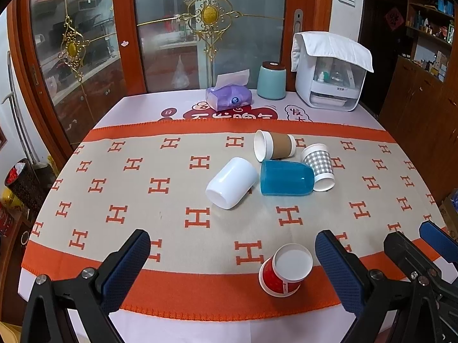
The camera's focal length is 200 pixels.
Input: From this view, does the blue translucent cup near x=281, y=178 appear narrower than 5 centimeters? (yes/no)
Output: No
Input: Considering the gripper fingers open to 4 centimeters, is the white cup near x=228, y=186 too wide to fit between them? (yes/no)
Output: Yes
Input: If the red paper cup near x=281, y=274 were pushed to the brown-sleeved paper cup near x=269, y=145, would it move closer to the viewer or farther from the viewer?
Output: farther
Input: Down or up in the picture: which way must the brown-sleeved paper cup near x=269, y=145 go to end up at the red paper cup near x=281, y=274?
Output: down
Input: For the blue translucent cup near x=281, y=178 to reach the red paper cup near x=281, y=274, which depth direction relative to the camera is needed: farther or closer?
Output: closer
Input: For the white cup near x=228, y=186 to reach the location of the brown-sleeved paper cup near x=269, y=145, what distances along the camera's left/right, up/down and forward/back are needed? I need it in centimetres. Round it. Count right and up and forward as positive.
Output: (9, 9, 7)
